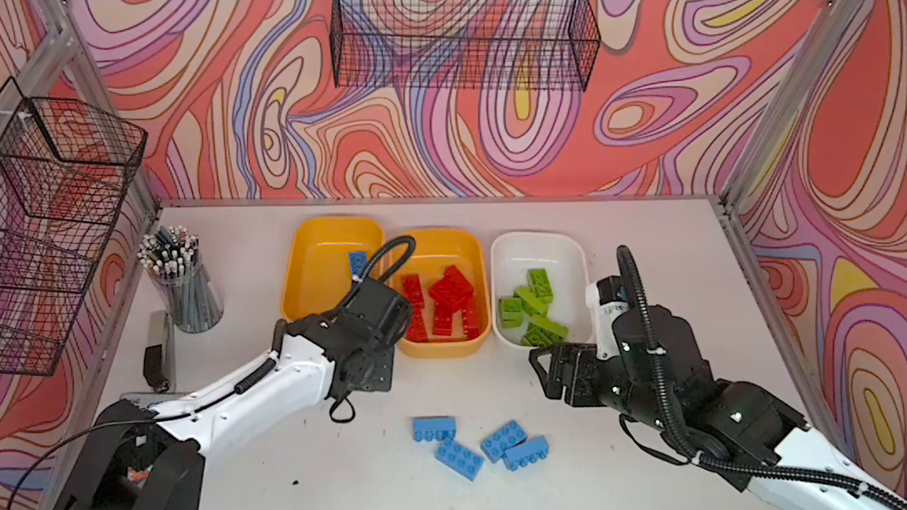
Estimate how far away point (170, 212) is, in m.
1.255
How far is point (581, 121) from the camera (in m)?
1.158
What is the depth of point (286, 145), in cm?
118.7
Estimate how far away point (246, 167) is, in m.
1.222
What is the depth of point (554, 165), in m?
1.234
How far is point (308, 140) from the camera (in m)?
1.183
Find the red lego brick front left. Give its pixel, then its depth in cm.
(473, 319), 104.1 cm
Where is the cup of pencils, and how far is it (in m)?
(171, 257), 0.915 m
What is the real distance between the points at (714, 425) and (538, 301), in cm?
53.1
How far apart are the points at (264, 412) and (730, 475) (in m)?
0.413
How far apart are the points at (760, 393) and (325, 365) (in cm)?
40.0
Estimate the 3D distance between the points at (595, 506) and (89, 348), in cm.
86.3
